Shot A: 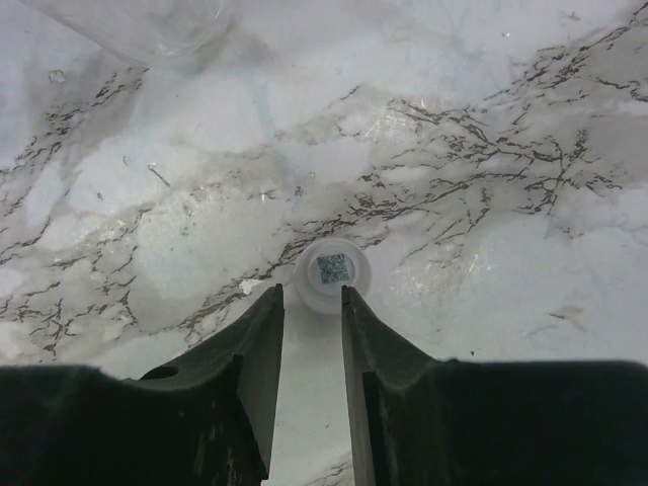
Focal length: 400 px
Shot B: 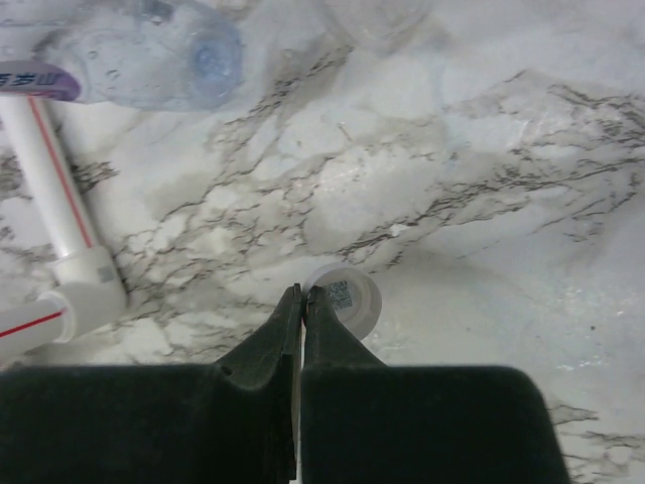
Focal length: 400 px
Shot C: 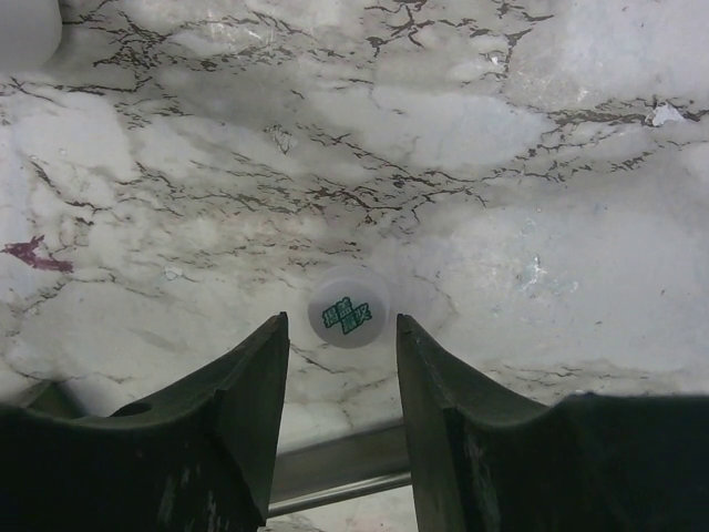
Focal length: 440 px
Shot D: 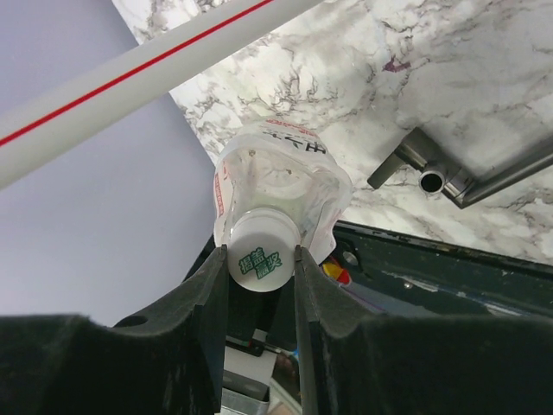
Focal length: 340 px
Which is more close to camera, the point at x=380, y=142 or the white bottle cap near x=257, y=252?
the white bottle cap near x=257, y=252
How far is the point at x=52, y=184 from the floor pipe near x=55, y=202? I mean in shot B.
0.012m
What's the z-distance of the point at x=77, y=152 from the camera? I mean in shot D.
0.643m
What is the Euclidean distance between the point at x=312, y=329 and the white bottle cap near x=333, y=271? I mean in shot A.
0.027m
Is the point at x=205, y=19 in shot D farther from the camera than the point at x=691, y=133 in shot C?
yes
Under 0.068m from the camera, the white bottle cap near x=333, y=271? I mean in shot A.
no
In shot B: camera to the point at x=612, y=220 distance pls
0.172m
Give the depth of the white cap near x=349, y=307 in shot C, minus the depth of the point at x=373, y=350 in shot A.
0.068m
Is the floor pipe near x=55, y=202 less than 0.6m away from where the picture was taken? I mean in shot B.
yes
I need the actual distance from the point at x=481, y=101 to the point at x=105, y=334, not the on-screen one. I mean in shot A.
0.184m
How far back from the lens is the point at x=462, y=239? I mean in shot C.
0.156m
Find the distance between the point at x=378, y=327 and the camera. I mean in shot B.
0.218m
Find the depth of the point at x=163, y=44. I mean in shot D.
0.166m
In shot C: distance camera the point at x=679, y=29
0.127m
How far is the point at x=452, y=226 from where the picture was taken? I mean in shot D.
0.364m
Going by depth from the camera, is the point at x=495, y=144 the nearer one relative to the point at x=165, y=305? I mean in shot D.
no
